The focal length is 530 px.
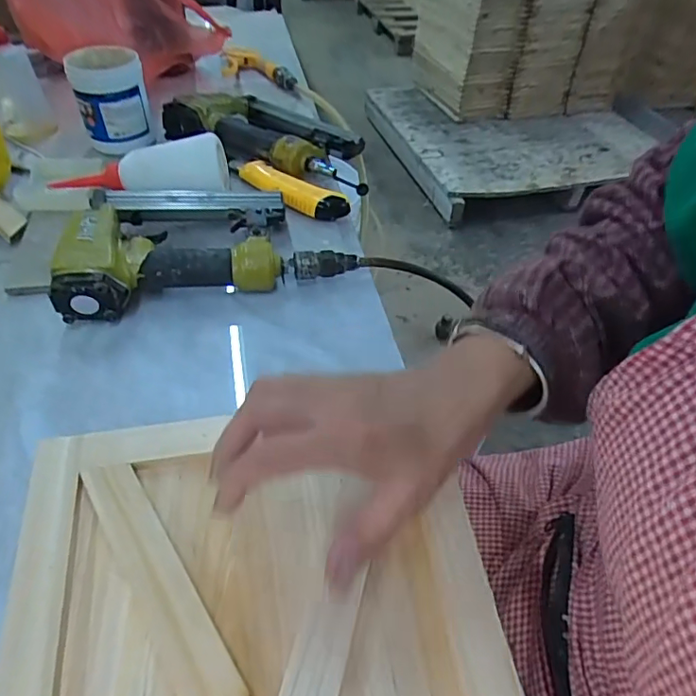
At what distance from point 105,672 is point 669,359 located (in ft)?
0.938

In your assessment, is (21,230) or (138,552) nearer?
(138,552)

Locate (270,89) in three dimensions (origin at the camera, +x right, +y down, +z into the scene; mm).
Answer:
(-111, -372, 765)

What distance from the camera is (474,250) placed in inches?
66.17

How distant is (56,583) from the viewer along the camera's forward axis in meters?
0.278

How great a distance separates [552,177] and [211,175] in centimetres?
152.9

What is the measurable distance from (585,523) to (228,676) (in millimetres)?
217

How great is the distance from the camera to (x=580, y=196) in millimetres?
1797

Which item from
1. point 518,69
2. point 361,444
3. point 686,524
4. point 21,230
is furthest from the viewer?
point 518,69

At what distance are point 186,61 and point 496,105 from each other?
1575 mm

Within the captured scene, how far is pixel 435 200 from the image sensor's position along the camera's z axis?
1.840 meters

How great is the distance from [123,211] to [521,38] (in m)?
1.859

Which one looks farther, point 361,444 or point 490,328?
point 490,328

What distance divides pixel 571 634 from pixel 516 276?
193 millimetres

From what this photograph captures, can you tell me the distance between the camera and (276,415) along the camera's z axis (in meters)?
0.260

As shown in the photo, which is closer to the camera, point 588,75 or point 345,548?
point 345,548

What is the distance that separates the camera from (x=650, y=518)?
7.56 inches

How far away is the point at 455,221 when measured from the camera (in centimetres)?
177.5

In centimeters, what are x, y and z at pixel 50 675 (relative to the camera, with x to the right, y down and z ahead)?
(-14.0, 15.5, 25.1)

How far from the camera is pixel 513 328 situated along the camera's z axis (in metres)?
0.283

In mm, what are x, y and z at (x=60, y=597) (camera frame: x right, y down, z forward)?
(-149, 129, 275)

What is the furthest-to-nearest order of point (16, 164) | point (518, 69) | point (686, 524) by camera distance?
point (518, 69), point (16, 164), point (686, 524)

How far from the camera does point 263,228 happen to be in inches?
19.01
